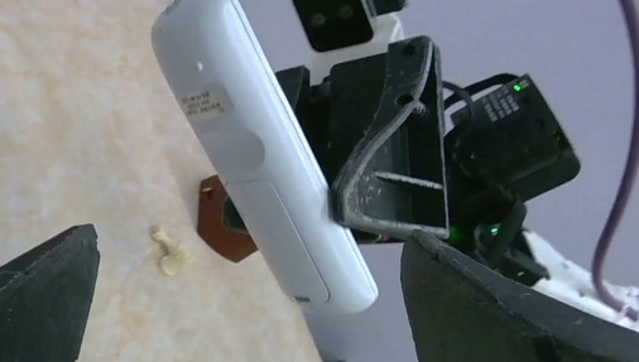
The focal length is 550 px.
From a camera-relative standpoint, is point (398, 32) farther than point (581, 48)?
No

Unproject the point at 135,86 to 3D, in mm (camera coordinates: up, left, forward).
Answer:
(131, 255, 728)

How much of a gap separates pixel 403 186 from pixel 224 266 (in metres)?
0.53

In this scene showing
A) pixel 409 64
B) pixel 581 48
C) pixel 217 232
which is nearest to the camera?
pixel 409 64

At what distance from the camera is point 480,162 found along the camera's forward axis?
343 millimetres

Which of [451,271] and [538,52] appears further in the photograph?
[538,52]

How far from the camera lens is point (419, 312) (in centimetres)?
13.7

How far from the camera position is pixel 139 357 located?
534 millimetres

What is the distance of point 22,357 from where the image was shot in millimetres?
95

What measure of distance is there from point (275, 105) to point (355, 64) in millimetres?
120

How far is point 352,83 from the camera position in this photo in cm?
29.5

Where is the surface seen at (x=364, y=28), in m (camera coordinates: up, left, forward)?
(0.088, -0.025, 0.319)

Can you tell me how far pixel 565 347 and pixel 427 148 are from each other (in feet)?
0.65

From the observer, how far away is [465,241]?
37.3 centimetres

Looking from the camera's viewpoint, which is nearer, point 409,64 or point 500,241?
point 409,64

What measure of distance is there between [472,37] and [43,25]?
23.84 inches

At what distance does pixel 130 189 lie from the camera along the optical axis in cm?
62.7

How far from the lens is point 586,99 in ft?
2.65

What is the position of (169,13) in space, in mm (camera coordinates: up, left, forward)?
(60, 54, 190)

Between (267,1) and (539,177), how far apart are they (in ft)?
2.38

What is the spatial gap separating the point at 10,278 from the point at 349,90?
8.74 inches

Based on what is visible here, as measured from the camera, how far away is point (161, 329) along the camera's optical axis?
0.58 meters

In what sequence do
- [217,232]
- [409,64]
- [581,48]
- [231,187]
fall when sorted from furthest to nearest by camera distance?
[581,48], [217,232], [409,64], [231,187]
